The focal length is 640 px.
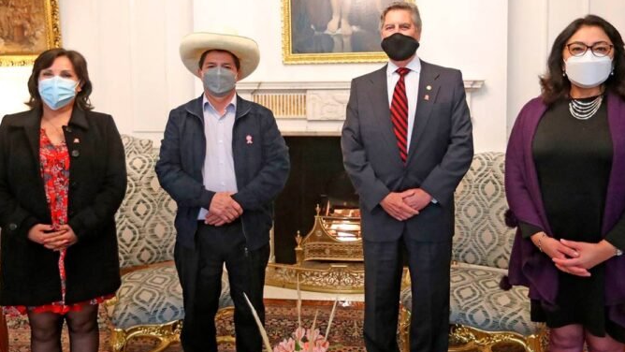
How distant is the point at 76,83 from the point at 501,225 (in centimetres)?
193

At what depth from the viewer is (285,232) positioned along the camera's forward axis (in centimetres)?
465

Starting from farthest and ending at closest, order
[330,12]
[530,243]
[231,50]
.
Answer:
[330,12] → [231,50] → [530,243]

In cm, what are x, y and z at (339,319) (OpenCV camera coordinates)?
(15, 81, 357)

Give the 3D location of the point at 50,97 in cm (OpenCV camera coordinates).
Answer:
(-93, -28, 228)

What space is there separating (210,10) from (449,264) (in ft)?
9.08

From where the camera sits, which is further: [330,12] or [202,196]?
[330,12]

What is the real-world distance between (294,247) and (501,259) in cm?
201

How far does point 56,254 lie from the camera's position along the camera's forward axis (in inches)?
89.9

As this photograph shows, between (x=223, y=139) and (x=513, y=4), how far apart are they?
8.61 feet

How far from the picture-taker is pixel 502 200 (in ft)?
9.67

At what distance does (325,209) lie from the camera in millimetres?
4545

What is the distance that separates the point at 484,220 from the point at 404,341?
69 cm

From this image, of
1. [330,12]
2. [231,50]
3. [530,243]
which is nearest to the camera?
[530,243]

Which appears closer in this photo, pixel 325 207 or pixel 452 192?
pixel 452 192

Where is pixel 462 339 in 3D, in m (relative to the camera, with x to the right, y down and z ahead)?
(0.62, 0.68, 2.63)

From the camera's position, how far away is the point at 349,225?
441 cm

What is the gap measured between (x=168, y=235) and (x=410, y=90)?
143 centimetres

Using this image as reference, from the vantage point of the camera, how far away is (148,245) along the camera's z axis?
122 inches

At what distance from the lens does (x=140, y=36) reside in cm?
476

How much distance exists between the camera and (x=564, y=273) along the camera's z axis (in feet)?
6.70

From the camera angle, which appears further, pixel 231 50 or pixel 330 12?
pixel 330 12

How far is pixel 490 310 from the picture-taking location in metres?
2.54
